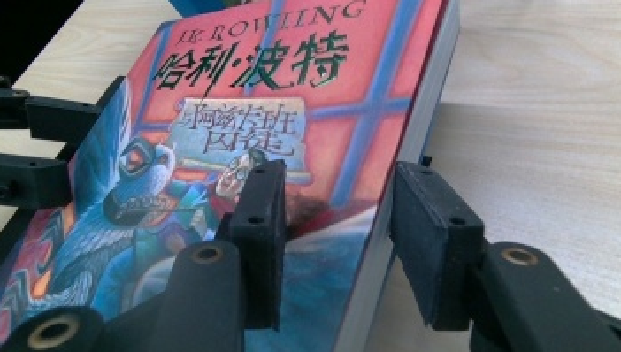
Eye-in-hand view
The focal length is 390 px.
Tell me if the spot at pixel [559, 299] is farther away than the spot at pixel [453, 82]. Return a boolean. false
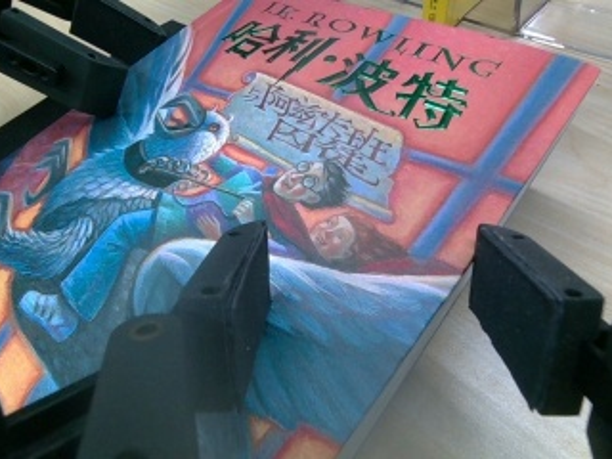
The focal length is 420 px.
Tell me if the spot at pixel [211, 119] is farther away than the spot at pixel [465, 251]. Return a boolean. true
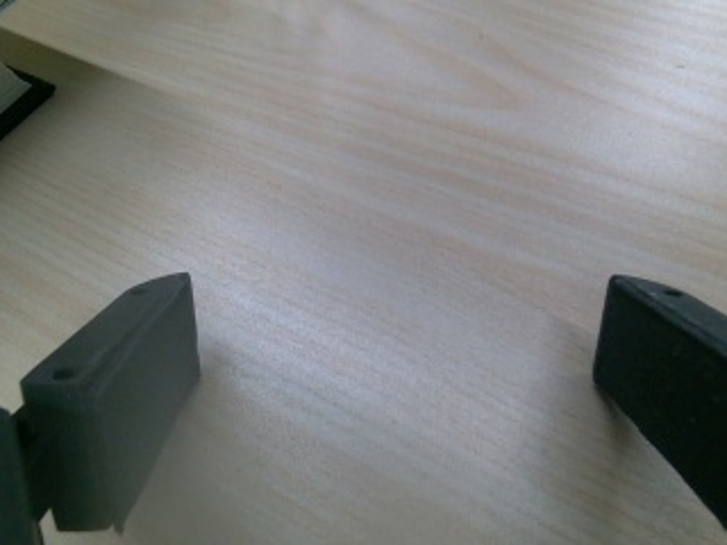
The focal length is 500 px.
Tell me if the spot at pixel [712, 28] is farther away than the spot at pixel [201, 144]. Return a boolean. true
